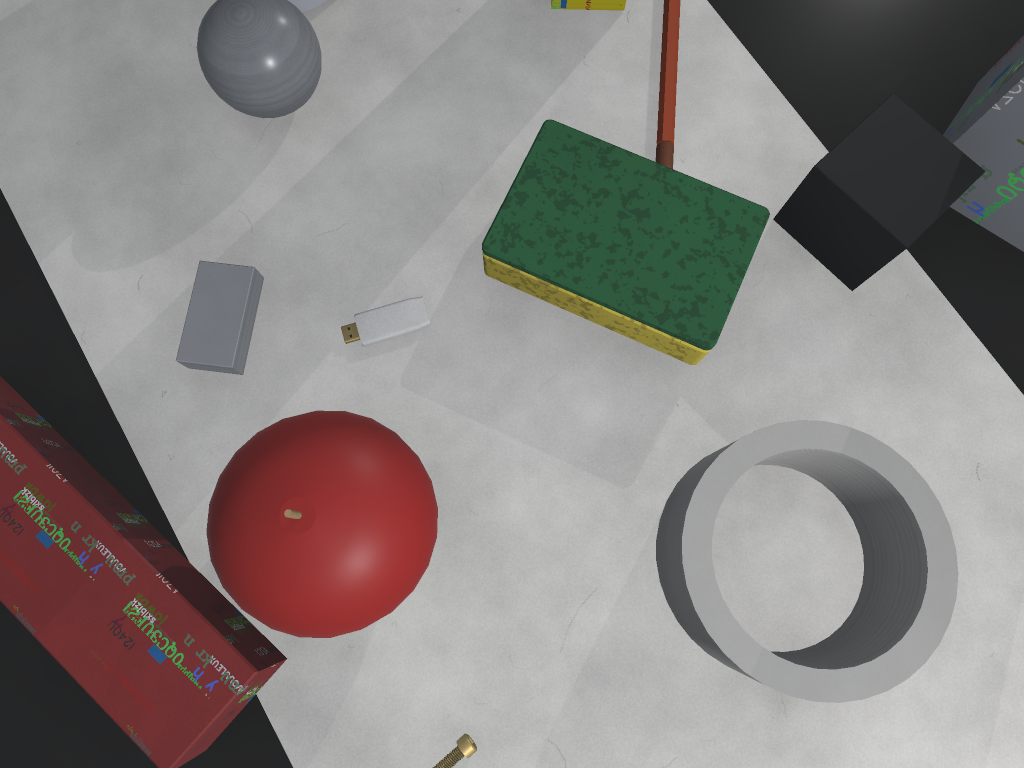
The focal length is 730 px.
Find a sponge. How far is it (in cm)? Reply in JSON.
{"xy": [623, 241], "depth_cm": 30.5}
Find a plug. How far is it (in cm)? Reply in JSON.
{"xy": [387, 322], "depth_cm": 32.3}
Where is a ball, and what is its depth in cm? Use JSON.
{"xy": [259, 56], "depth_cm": 30.7}
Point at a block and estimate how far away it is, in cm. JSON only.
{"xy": [220, 318], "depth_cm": 31.5}
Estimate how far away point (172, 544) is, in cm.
30.8
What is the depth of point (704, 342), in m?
0.295
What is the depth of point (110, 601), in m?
0.266
